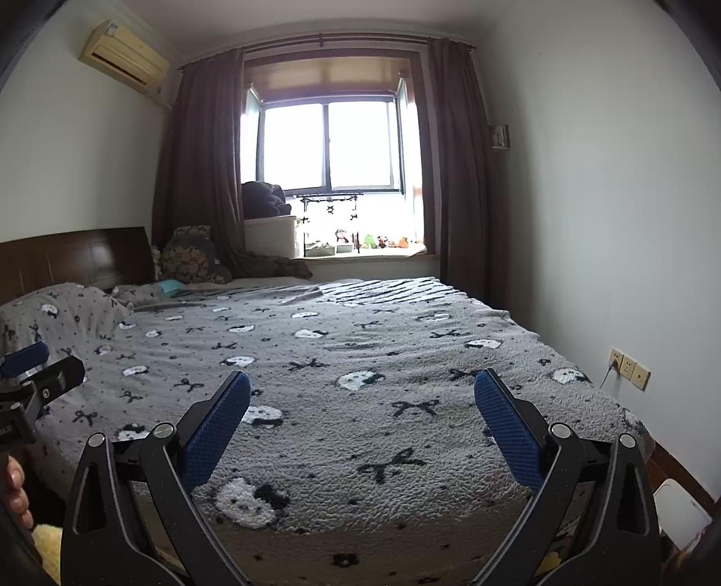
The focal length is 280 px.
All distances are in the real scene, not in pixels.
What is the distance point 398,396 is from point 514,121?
194.5cm

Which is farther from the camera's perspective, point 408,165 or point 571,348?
point 408,165

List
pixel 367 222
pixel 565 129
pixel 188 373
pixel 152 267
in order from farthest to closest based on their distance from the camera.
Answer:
pixel 367 222 > pixel 152 267 > pixel 565 129 > pixel 188 373

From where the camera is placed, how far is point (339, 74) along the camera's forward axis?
7.103 feet

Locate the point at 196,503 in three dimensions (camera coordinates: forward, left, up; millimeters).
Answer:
(229, 205, -259)

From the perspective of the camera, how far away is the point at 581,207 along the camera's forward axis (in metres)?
1.020

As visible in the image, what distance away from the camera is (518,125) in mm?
1388

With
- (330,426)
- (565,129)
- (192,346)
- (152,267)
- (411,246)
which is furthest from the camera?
(411,246)

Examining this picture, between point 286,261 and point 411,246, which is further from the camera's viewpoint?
point 411,246

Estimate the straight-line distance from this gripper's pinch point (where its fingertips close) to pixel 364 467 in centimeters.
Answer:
26.0

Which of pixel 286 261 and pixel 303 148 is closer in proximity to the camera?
pixel 286 261

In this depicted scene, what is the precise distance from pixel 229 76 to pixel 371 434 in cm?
242.0

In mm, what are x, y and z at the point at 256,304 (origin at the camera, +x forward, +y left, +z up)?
(1167, 454, -38)

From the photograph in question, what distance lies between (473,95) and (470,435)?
7.237 ft

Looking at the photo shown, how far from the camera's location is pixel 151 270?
1.553 m

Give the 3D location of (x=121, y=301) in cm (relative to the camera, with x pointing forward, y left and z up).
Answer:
(96.9, 114.7, -2.7)

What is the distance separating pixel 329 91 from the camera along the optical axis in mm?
2263

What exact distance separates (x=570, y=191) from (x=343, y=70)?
2401mm

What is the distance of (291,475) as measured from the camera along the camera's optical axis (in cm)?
29.4

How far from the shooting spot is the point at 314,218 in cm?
238.5

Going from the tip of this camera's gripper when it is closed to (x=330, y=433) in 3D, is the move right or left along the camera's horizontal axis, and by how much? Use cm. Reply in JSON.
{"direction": "left", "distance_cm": 4.5}

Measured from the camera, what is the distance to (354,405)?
458mm

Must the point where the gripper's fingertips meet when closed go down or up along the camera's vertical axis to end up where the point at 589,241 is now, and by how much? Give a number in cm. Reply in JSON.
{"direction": "up", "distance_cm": 30.8}

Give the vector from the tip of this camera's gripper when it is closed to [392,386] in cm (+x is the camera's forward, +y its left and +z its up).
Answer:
(39.0, -6.3, -13.8)

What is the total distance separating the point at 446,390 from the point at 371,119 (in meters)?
2.761

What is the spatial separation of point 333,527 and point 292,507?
0.180 ft

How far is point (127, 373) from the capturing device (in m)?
0.527
